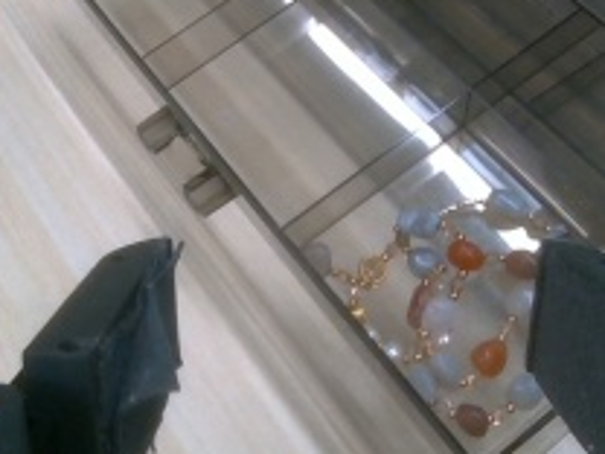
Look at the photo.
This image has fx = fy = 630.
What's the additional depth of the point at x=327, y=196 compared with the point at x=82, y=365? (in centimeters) about 14.9 cm
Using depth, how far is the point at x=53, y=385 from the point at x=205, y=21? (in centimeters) about 21.2 cm
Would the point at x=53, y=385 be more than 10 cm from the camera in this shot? no
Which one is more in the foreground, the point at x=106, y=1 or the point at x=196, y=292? the point at x=196, y=292
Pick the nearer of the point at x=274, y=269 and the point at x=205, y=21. the point at x=274, y=269
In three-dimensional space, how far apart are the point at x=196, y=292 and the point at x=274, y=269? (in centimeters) about 2.6 cm
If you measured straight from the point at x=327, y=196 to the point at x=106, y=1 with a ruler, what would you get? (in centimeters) about 13.0 cm
